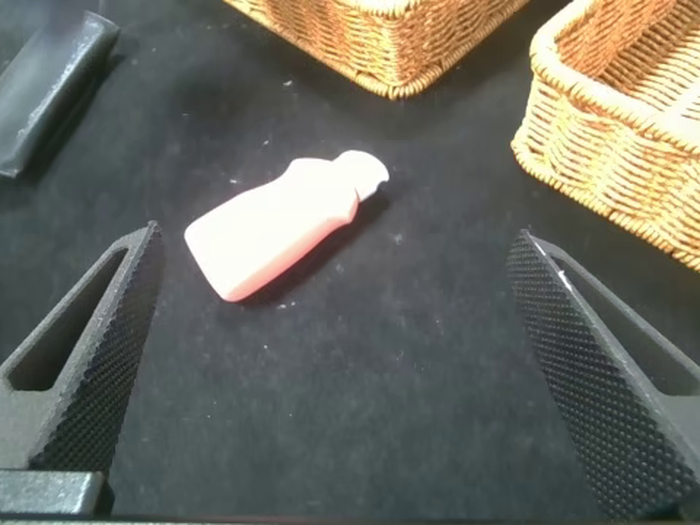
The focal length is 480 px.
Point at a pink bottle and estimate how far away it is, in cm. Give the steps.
Pixel: (274, 226)
Edge pixels: (201, 272), (375, 156)
Span in pixels = sqrt((375 - 201)^2 + (272 - 156)^2) = 209 px
True span: about 11.7 cm
Depth = focal length * true span / span in pixels = 480 * 11.7 / 209 = 26.9 cm
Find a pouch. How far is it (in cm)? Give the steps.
Pixel: (26, 95)
Edge pixels: (1, 75), (64, 125)
Span in pixels = sqrt((64 - 1)^2 + (125 - 75)^2) = 80 px
True span: about 6.6 cm
Depth = focal length * true span / span in pixels = 480 * 6.6 / 80 = 39.6 cm
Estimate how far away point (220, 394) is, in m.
0.245
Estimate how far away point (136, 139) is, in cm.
35.5
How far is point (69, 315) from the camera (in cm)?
9.1
